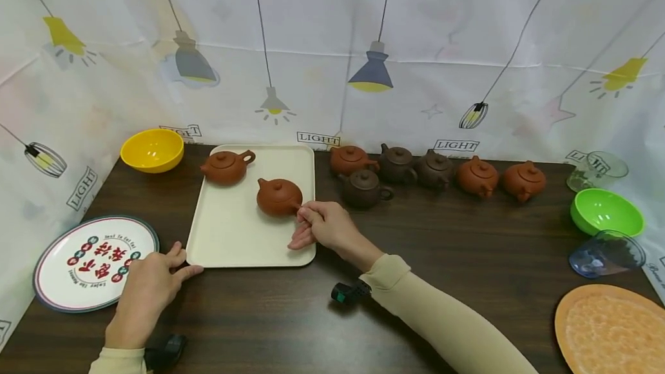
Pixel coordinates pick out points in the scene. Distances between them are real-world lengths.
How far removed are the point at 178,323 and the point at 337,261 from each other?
0.27 metres

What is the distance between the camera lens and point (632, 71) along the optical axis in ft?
1.61

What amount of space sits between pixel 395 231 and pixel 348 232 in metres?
0.16

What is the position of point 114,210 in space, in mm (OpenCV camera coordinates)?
(-428, 51, 622)

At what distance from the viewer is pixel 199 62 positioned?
0.54m

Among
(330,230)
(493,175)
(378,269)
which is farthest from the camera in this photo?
(493,175)

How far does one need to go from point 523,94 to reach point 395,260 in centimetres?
39.8

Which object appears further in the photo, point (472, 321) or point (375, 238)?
point (375, 238)

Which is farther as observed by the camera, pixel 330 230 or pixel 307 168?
pixel 307 168

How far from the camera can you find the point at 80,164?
597 millimetres

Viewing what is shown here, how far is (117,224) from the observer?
575mm

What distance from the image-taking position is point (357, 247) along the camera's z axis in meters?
0.45

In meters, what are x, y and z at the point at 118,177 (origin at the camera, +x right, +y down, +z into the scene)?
(-0.449, -0.021, 0.668)

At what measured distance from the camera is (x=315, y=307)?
48.8 centimetres

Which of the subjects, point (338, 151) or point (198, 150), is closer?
point (338, 151)

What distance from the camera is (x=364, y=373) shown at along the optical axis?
1.412ft

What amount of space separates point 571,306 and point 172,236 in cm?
67.4

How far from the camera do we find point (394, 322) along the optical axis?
18.51 inches

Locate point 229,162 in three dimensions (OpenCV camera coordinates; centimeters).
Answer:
(-19.7, -5.1, 60.9)

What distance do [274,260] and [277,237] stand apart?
5.0 cm

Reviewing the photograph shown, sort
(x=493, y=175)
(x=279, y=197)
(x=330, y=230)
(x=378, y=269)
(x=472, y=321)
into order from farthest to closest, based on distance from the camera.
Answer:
1. (x=493, y=175)
2. (x=279, y=197)
3. (x=330, y=230)
4. (x=378, y=269)
5. (x=472, y=321)

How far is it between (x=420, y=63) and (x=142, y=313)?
0.54m

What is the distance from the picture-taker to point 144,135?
25.92 inches
